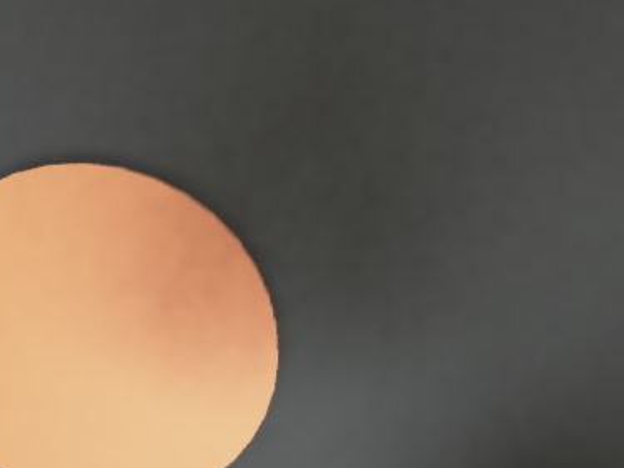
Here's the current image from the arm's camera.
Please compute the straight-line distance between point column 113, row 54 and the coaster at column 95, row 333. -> 7.1 centimetres
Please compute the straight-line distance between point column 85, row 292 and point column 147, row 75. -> 5.7 centimetres
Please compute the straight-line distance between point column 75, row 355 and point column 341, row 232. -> 8.0 centimetres
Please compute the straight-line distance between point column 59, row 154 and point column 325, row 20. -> 7.4 centimetres
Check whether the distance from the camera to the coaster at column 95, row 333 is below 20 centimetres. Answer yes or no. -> yes
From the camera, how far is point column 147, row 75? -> 12.9 centimetres
